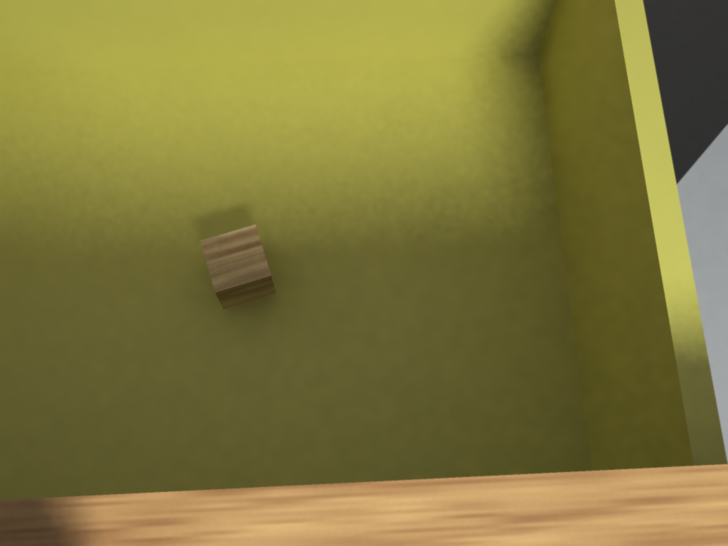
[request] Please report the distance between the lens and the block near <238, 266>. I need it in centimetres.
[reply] 29
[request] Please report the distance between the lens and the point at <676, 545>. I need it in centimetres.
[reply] 16
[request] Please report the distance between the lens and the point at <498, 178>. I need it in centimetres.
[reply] 32
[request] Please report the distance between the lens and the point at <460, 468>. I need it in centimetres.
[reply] 28
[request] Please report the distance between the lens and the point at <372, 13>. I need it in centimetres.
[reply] 31
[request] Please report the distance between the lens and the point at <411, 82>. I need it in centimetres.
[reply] 33
